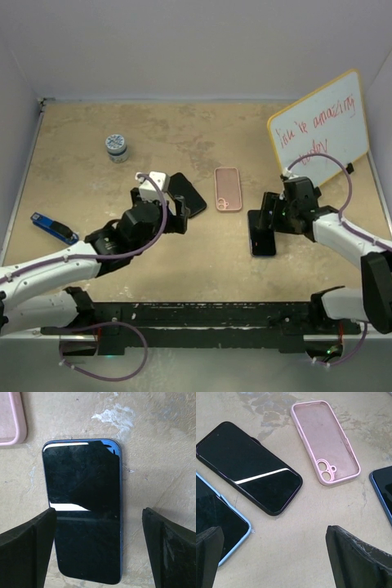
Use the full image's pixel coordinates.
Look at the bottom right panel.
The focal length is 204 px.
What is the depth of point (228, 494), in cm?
28.0
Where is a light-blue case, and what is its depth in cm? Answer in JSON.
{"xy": [235, 510], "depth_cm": 26.3}
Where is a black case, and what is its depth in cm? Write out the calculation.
Pixel: (248, 467)
Endpoints: (208, 434), (292, 500)
Span in the image = √((292 − 208)² + (500 − 434)²) = 107 px
Real span ≈ 15.1 cm
Distance = focal length × real span ÷ span in the image = 204 × 15.1 ÷ 107 = 28.8 cm
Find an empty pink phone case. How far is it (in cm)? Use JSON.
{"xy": [325, 441], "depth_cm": 33.9}
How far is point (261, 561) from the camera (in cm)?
26.2
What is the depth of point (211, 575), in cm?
12.6
